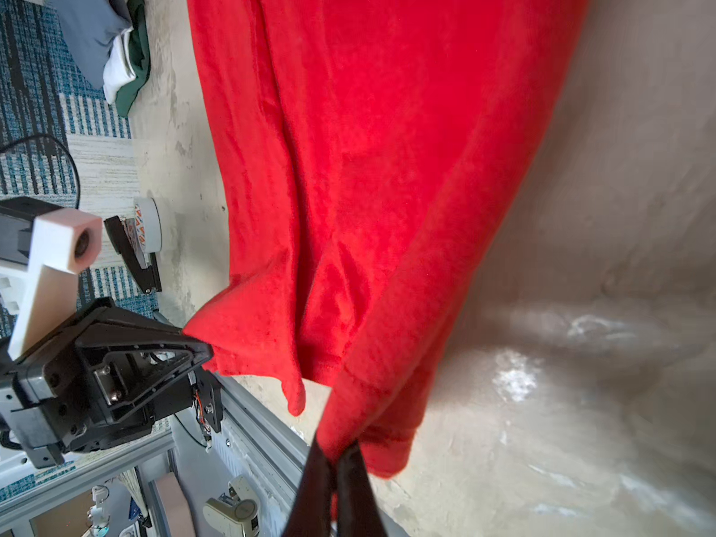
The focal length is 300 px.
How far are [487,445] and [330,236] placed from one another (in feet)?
0.368

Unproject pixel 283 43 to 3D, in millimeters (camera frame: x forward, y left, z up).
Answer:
(171, 44, 123)

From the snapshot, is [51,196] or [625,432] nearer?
[625,432]

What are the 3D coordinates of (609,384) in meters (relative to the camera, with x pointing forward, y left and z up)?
(0.096, -0.074, -0.032)

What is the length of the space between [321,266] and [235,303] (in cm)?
7.8

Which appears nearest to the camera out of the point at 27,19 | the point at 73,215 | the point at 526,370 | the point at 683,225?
the point at 683,225

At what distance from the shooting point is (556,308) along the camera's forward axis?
0.336ft

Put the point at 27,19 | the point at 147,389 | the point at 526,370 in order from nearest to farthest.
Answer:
the point at 526,370 < the point at 147,389 < the point at 27,19

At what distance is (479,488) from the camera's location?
0.439 ft

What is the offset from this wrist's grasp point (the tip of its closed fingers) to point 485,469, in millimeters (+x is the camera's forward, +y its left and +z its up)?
(36, -61, -28)

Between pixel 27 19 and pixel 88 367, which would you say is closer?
pixel 88 367

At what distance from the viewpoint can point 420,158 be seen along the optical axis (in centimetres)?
12.0

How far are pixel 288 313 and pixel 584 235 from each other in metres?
0.143

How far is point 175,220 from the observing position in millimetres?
420

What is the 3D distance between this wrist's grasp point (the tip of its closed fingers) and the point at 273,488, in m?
0.255

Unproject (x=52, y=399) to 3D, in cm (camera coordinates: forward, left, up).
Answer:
(17.0, 18.8, -7.5)

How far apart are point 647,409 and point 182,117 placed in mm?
422

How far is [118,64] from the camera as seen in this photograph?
38.6 centimetres

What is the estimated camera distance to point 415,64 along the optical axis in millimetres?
116

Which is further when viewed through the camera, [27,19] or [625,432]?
[27,19]

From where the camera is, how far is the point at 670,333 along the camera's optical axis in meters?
0.086

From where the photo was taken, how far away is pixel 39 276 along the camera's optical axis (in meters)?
0.168

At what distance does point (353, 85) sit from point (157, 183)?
0.464 meters

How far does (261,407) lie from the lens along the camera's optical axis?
0.293 m

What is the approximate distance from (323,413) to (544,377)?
0.076 metres

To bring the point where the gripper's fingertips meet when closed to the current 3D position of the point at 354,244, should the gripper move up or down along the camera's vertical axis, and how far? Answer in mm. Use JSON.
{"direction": "up", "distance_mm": 61}

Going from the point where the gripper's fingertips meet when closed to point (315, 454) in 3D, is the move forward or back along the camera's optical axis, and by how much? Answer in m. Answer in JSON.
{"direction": "back", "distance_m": 0.018}
